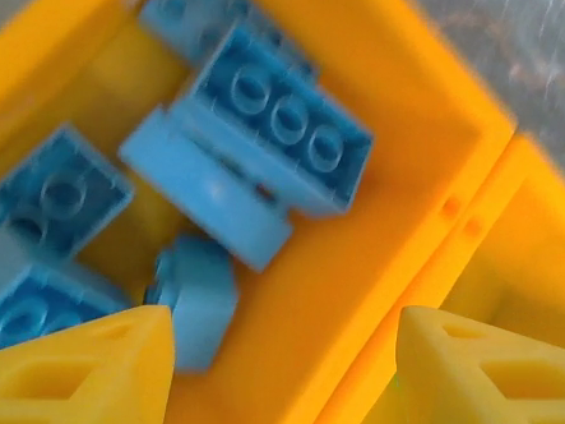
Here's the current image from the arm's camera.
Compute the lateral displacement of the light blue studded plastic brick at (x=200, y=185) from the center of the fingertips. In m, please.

To line the gripper up with the light blue studded plastic brick at (x=200, y=185), it needs to move 0.027 m to the left.

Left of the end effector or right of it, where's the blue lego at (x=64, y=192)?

In the photo, the blue lego at (x=64, y=192) is found to the left of the gripper.

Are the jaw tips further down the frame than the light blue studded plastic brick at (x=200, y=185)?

Yes.

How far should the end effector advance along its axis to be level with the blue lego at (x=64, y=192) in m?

Measured along the approach axis, the fingertips are short of the blue lego at (x=64, y=192) by 0.064 m.

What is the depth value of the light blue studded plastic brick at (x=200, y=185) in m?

Measured from the camera, the light blue studded plastic brick at (x=200, y=185) is 0.162 m away.

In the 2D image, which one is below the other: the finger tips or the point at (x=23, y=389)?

In the 2D image, the point at (x=23, y=389) is below the finger tips.

